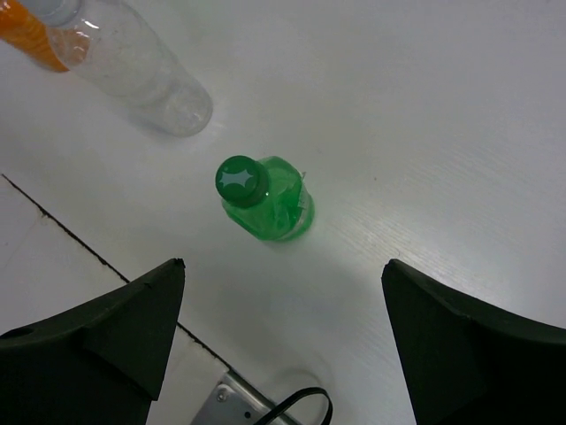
- Suppose both were swapped for identical balls at the same spots. Which ball would appear larger, the orange bottle at (x=22, y=30) or the green bottle at (x=268, y=199)?
a) the orange bottle b) the green bottle
- b
- If the picture were mirrored top-to-bottom, would the green bottle at (x=268, y=199) then sit nearer the bottom edge than the orange bottle at (x=22, y=30)?
a) yes b) no
- b
- Reading the image from left to right, which do you come to first, the green bottle at (x=268, y=199) or the orange bottle at (x=22, y=30)?
a) the orange bottle b) the green bottle
- a
- Which direction should the orange bottle at (x=22, y=30) be nudged, left or right, to bring it sideways toward the green bottle at (x=268, y=199) in the picture?
a) right b) left
- a
- Pulled directly away from the camera, would the green bottle at (x=268, y=199) lead the way ahead of the orange bottle at (x=22, y=30)?
a) yes b) no
- b
